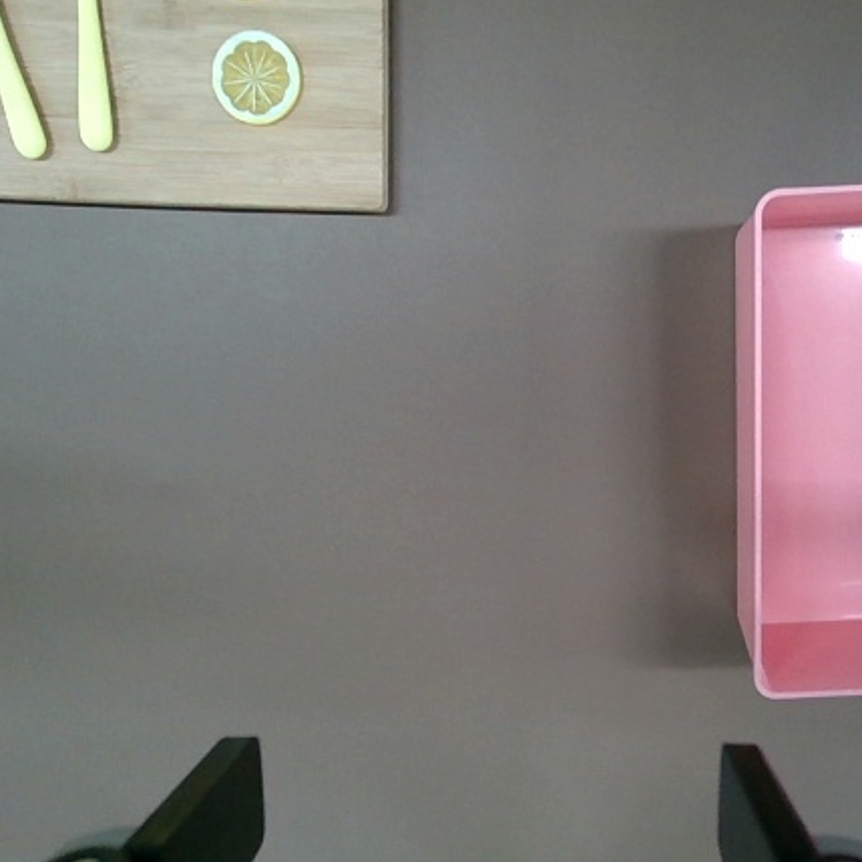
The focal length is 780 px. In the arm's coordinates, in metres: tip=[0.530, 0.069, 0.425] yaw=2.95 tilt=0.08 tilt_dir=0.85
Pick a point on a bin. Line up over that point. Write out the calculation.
Bin: pixel (746, 431)
Spot straight below the gripper: (551, 451)
Offset right in the picture ≈ 0.131 m
Offset up in the picture ≈ 0.022 m
Picture right, in the arm's axes = (cos(yaw), sin(yaw)) = (cos(2.95), sin(2.95)) = (-0.982, 0.190)
Picture up, in the arm's axes = (-sin(yaw), cos(yaw)) = (-0.190, -0.982)
Move = offset right · picture right + offset up · picture up = 0.131 · (-0.982, 0.190) + 0.022 · (-0.190, -0.982) = (-0.133, 0.003) m
Goal = tip + move = (0.530, 0.069) + (-0.133, 0.003) = (0.397, 0.072) m
Length of the move = √((-0.133)² + 0.003²) = 0.133 m
Lined up before the move (within 0.02 m)? 0.133 ≥ 0.02, so no
